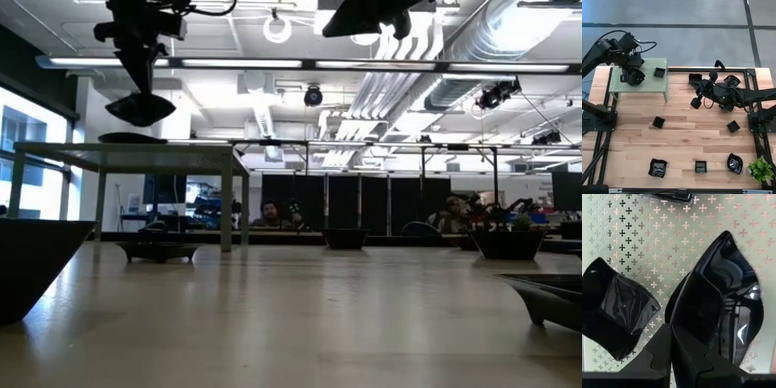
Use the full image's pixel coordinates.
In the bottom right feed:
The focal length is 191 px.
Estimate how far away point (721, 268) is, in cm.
16.0
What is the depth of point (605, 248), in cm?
22.6
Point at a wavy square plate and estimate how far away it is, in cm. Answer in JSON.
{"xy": [614, 308], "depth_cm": 20.9}
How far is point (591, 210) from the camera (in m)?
0.224
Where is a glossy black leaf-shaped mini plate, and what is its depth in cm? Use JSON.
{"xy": [725, 282], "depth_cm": 16.2}
